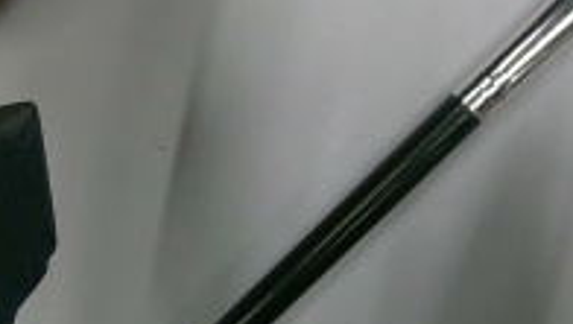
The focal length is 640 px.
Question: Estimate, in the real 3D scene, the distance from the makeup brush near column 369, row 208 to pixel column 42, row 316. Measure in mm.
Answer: 69 mm

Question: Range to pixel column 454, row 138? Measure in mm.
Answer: 115 mm

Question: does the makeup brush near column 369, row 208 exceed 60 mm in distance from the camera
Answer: Yep

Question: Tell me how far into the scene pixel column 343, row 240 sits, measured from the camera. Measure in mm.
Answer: 119 mm

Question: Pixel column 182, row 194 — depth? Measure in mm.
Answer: 123 mm

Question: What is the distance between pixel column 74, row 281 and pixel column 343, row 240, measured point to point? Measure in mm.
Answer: 54 mm

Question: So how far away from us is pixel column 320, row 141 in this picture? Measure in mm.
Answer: 120 mm

